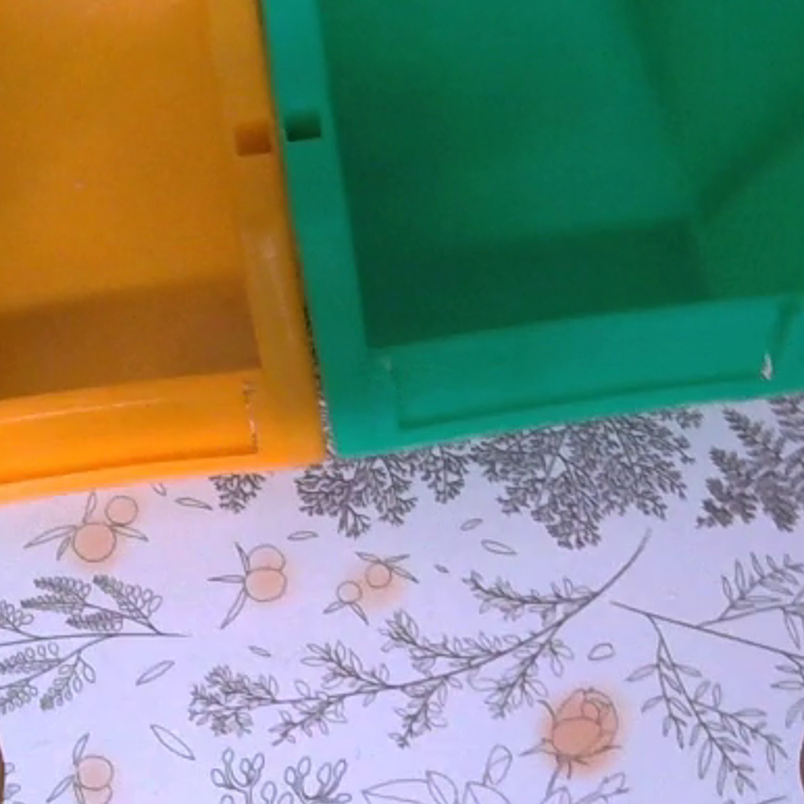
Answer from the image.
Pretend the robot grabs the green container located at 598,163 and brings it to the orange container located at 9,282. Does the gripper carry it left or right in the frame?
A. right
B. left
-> B.
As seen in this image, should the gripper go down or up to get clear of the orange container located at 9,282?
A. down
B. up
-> A.
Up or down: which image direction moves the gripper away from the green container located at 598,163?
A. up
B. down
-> B.
